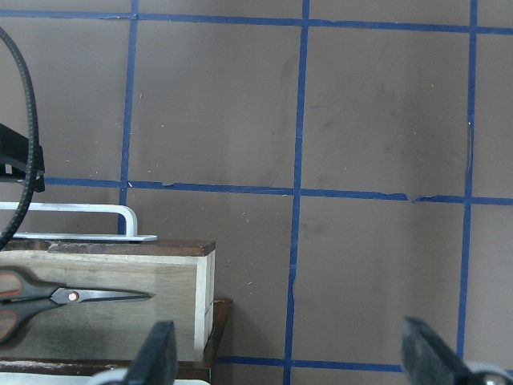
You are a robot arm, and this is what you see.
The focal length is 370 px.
Question: which way to nudge the arm for the scissors, left or right
Answer: left

Question: Ignoring left-right and up-down, how far ahead of the fingers along the gripper's pointing direction is the scissors? Use centimeters. Number only.
Answer: 19.6

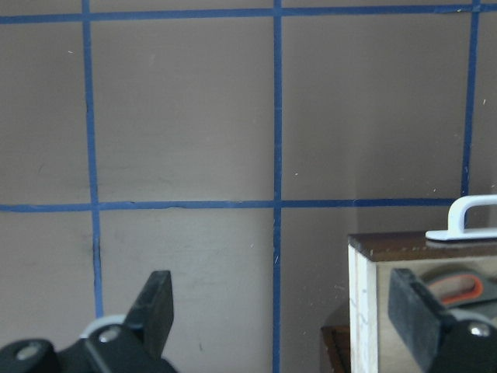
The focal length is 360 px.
Question: which way to nudge the arm for the white handle at [456, 232], left or right
Answer: right

Question: Ignoring left-right and up-down, how far ahead of the fingers along the gripper's pointing direction is the white handle at [456, 232]? Use centimeters. Number only.
Answer: 15.1

